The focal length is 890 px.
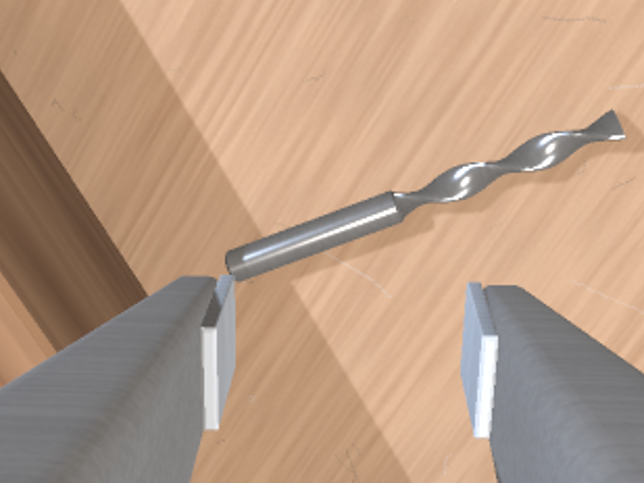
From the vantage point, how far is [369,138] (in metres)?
0.184

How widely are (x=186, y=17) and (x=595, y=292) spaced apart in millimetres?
104

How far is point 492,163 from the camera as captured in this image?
0.178 m

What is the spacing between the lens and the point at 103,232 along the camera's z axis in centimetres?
19.0

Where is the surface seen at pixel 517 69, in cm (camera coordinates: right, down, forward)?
(3.9, -3.5, 17.8)

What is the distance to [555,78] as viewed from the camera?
0.178m

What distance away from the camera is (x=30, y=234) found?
0.532ft

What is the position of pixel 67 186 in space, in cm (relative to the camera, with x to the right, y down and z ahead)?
(-5.2, -1.1, 18.5)

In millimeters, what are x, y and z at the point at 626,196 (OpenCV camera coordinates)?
(64, -9, 185)

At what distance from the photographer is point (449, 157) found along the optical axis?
184mm

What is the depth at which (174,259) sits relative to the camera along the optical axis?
7.66 inches

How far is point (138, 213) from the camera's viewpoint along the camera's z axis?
192mm

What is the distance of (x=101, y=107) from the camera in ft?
0.605
